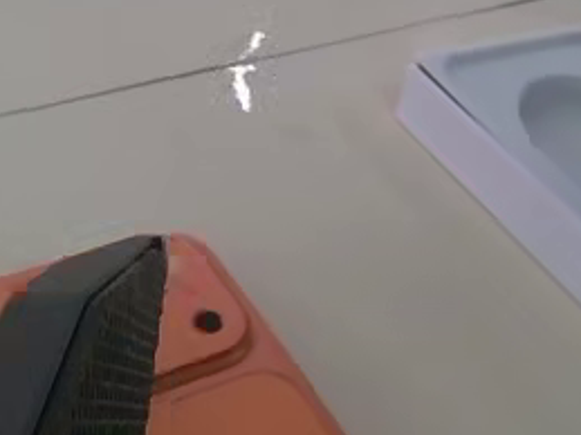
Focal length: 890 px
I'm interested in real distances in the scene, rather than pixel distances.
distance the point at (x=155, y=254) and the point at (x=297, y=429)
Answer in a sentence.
distance from the point at (x=155, y=254) to the point at (x=297, y=429) is roughly 9.8 cm

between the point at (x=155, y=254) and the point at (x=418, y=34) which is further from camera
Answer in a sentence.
In terms of distance to the camera, between the point at (x=155, y=254) and the point at (x=418, y=34) the larger belongs to the point at (x=418, y=34).

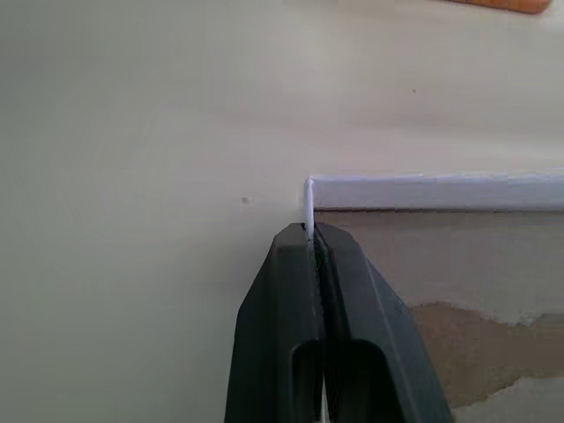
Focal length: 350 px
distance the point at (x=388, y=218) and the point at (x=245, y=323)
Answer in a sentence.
distance from the point at (x=388, y=218) to the point at (x=245, y=323) is roughly 6.6 cm

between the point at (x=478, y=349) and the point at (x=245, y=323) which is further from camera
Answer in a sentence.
In terms of distance to the camera, between the point at (x=478, y=349) and the point at (x=245, y=323) the larger belongs to the point at (x=478, y=349).

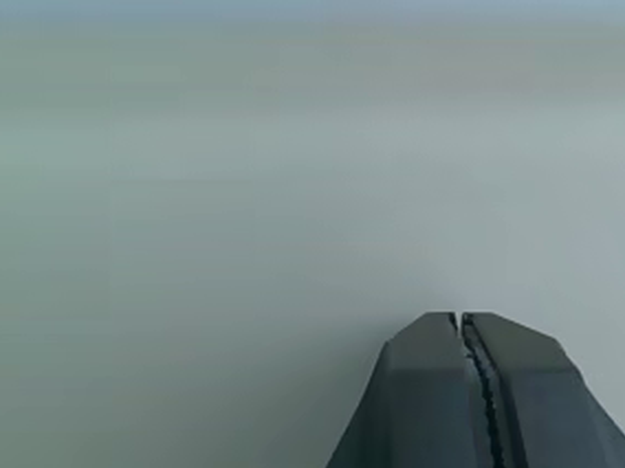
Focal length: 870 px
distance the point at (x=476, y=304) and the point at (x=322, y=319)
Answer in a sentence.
distance from the point at (x=476, y=304) to the point at (x=322, y=319) is roughly 1.8 cm

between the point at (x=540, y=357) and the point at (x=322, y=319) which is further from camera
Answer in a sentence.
In terms of distance to the camera, between the point at (x=540, y=357) and the point at (x=322, y=319) the larger belongs to the point at (x=322, y=319).

